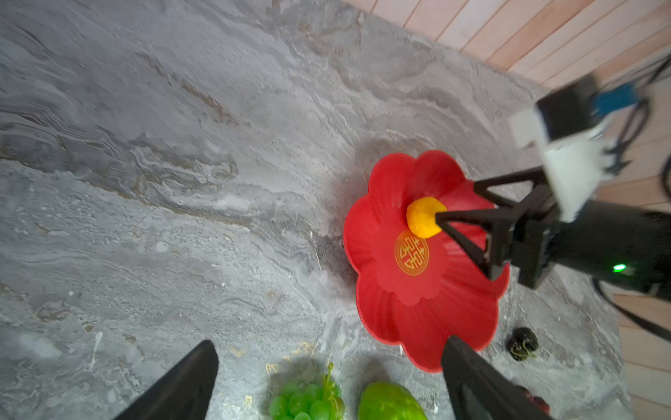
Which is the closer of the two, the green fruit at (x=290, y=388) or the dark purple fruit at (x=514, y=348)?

green fruit

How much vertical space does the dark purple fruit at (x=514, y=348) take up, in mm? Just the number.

23

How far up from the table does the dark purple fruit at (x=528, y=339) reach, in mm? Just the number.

23

